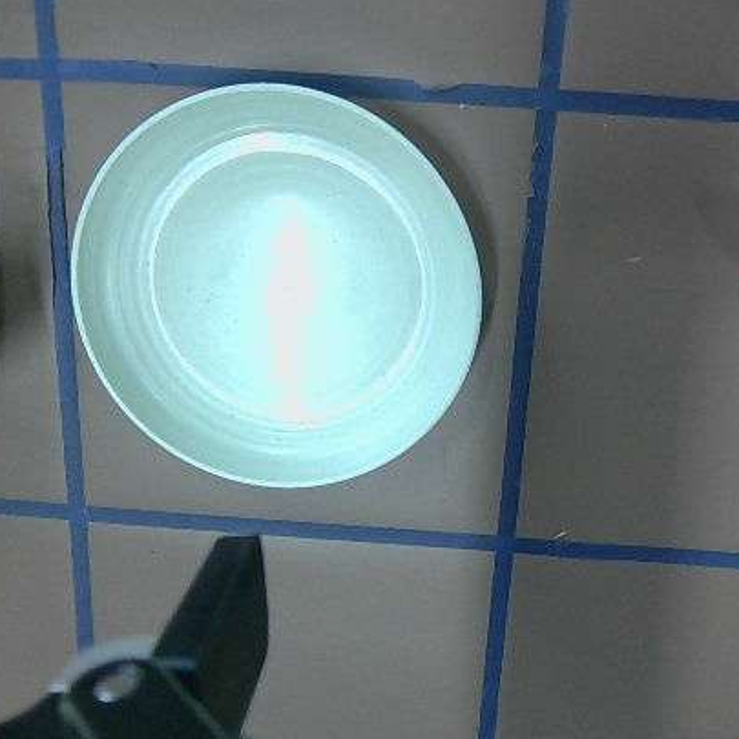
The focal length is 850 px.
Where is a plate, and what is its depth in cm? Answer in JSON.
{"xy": [274, 270], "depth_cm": 41.9}
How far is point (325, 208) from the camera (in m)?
0.409
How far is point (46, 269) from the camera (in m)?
0.429
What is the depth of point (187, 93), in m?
0.403
